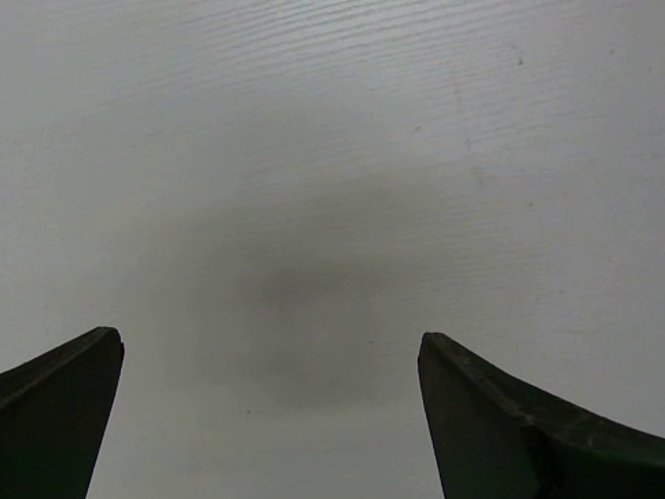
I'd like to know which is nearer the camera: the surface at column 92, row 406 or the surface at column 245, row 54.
the surface at column 92, row 406
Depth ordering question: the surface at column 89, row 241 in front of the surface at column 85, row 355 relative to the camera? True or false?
false
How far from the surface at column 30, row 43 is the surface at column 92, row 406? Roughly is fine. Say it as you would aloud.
twenty-three centimetres
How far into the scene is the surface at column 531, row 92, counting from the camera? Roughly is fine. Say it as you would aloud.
twenty-eight centimetres
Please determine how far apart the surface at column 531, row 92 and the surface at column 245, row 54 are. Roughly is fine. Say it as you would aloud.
fifteen centimetres
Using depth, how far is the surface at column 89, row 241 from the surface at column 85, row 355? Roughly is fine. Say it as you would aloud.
twenty centimetres
